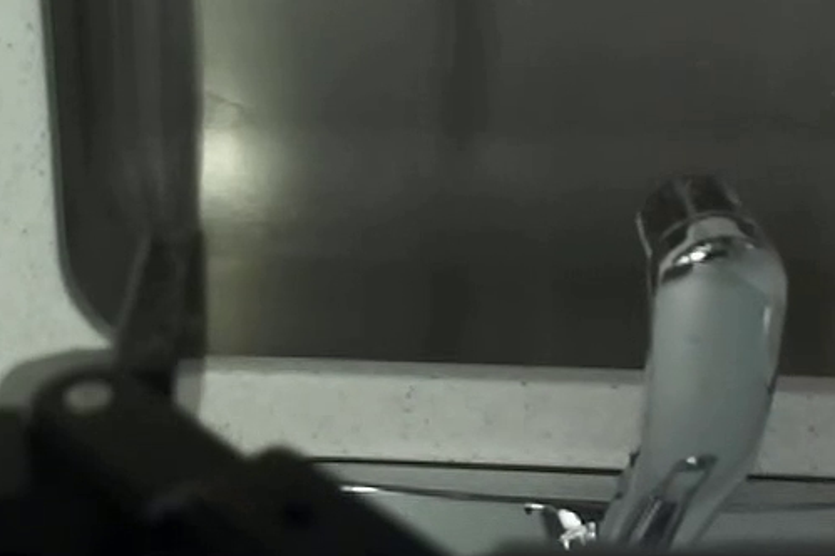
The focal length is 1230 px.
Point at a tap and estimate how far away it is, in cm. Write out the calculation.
Position in the image: (712, 255)
Edge pixels: (648, 358), (774, 375)
Size in the image = √((774 - 648)² + (375 - 358)²) = 127 px
Actual size ≈ 2.6 cm
Distance from the camera = focal length × actual size / size in the image = 1230 × 2.6 / 127 = 25.2 cm
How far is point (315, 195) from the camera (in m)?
0.55
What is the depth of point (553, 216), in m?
0.56
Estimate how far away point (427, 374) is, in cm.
42.6
